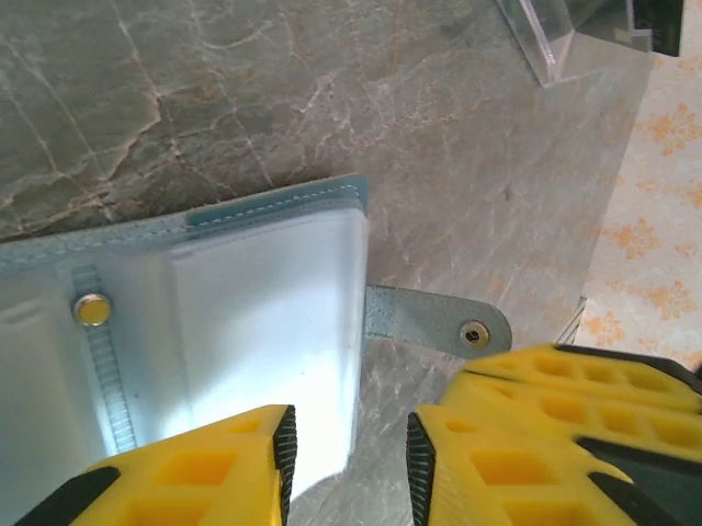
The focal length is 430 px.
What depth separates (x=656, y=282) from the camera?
0.56 meters

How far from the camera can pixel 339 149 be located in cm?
12.9

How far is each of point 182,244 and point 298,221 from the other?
30 millimetres

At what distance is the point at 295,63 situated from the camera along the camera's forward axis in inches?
4.19

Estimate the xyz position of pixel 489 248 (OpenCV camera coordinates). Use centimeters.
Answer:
(8.5, -0.9, 25.3)

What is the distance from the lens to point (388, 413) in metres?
0.22

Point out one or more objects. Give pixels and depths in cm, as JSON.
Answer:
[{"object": "snap stud", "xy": [91, 310], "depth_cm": 8.0}, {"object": "closing strap", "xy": [433, 318], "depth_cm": 14.4}]

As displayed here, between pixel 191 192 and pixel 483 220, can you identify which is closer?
pixel 191 192

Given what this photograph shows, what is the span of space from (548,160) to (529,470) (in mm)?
264

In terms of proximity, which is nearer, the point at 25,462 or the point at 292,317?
the point at 25,462

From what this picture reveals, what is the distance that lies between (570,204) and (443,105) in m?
0.26

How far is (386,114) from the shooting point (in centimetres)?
14.0

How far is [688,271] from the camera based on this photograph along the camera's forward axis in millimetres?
532

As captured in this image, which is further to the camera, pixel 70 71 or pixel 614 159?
pixel 614 159

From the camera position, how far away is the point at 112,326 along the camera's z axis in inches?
3.32

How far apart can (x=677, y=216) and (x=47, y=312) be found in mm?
642

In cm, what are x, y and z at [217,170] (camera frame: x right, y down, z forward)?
(-3.0, -2.2, 10.0)

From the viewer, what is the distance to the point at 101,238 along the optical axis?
3.19 inches
